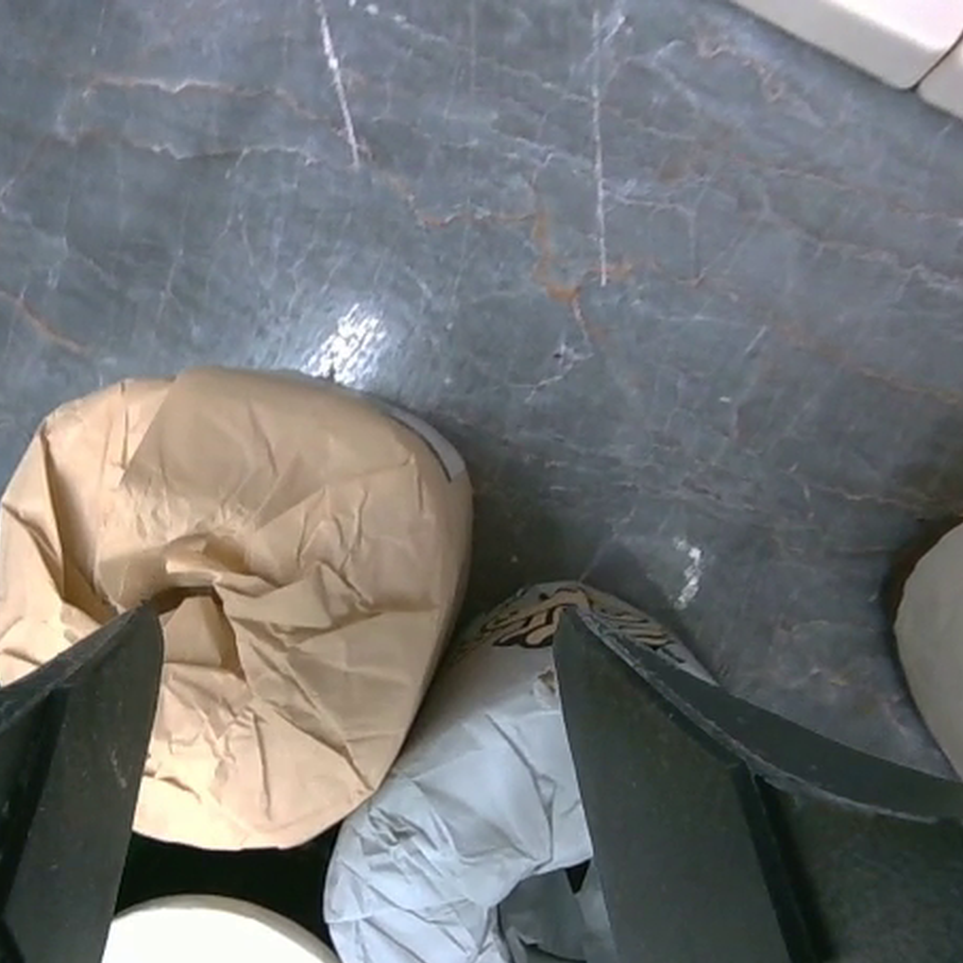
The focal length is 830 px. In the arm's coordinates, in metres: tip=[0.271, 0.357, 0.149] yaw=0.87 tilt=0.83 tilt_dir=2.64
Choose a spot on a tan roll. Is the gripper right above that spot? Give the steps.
Tan roll: pixel (234, 596)
Spot straight below the gripper: (375, 611)
Error right in the image ≈ -0.027 m
Error up in the image ≈ 0.004 m
Image right, in the arm's axes = (cos(yaw), sin(yaw)) = (cos(0.87), sin(0.87)) = (0.645, 0.764)
Image up, in the arm's axes = (-sin(yaw), cos(yaw)) = (-0.764, 0.645)
Move = error right * image right + error up * image up = -0.027 * (0.645, 0.764) + 0.004 * (-0.764, 0.645) = (-0.020, -0.018) m
Goal = tip + move = (0.271, 0.357) + (-0.020, -0.018) = (0.251, 0.339) m
Length of the move = sqrt((-0.020)^2 + (-0.018)^2) = 0.027 m
Lined up (within 0.02 m)? 0.027 >= 0.02, so no
